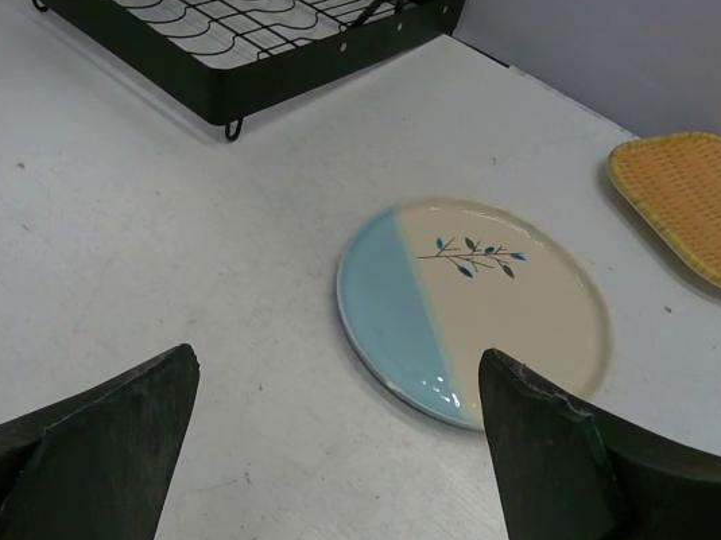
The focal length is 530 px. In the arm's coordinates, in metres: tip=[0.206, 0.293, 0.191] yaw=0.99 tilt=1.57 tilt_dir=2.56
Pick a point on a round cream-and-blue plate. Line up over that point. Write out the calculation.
Round cream-and-blue plate: at (446, 280)
Going straight down, the gripper lands at: (297, 534)
Gap right in the picture ≈ 0.098 m
Gap up in the picture ≈ 0.184 m
Picture right, in the arm's axes = (cos(yaw), sin(yaw)) = (cos(0.99), sin(0.99)) = (0.549, 0.836)
Picture up, in the arm's axes = (-sin(yaw), cos(yaw)) = (-0.836, 0.549)
Move = gap right × picture right + gap up × picture up = 0.098 × (0.549, 0.836) + 0.184 × (-0.836, 0.549) = (-0.100, 0.183) m
Target = tip + move = (0.206, 0.293) + (-0.100, 0.183) = (0.106, 0.476) m
Length of the move = √((-0.100)² + 0.183²) = 0.209 m
Already lined up (within 0.02 m)? 0.209 ≥ 0.02, so no
